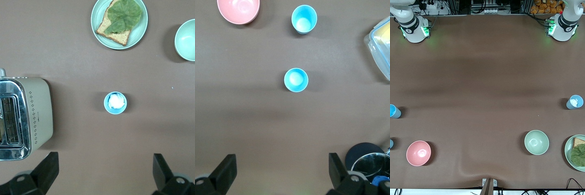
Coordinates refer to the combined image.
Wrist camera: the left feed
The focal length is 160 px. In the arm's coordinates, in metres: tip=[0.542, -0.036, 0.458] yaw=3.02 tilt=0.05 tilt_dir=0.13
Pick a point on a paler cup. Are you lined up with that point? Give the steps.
Paler cup: at (115, 103)
Spot straight below the gripper: (119, 106)
Offset right in the picture ≈ -0.012 m
Offset up in the picture ≈ 0.012 m
Picture right, in the arm's axes = (cos(yaw), sin(yaw)) = (cos(3.02), sin(3.02)) = (-0.993, 0.121)
Picture up, in the arm's axes = (-sin(yaw), cos(yaw)) = (-0.121, -0.993)
Move = offset right × picture right + offset up × picture up = -0.012 × (-0.993, 0.121) + 0.012 × (-0.121, -0.993) = (0.010, -0.013) m
New position = tip + move = (0.542, -0.036) + (0.010, -0.013) = (0.552, -0.049) m
Distance to move = √(0.010² + (-0.013)²) = 0.016 m
Lined up (within 0.02 m)? 0.016 < 0.02, so yes
